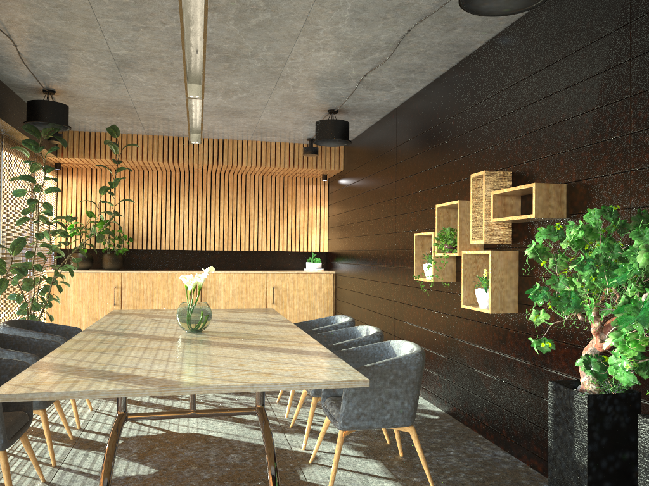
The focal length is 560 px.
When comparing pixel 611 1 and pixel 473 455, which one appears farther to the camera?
pixel 473 455

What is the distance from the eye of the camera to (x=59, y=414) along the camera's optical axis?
15.2ft

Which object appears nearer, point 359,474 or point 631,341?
point 631,341

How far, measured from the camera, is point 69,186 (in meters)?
9.88

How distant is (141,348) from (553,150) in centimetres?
320

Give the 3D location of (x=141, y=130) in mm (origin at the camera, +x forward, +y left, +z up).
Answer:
(8799, 2872, 1761)

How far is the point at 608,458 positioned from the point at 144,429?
3.79 meters

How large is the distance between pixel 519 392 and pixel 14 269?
565cm

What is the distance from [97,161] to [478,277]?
6.84m

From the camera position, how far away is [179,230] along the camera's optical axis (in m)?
10.5

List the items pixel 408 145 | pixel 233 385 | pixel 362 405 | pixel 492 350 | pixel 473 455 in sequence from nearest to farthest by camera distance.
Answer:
pixel 233 385
pixel 362 405
pixel 473 455
pixel 492 350
pixel 408 145

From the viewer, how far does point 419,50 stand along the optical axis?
5.22 metres

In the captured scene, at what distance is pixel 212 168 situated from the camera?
1000cm

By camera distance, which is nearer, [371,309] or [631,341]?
[631,341]

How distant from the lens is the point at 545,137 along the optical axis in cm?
411

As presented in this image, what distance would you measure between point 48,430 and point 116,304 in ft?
17.9

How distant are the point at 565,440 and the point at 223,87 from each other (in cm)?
508

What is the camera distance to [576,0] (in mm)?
3797

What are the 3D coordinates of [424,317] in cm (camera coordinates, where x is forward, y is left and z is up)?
(624, -111, -83)

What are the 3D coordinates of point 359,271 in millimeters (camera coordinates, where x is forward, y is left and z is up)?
(8752, -548, -449)

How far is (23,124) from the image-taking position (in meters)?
6.60

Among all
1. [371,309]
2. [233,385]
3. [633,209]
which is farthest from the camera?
[371,309]

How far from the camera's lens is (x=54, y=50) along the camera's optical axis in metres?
5.34
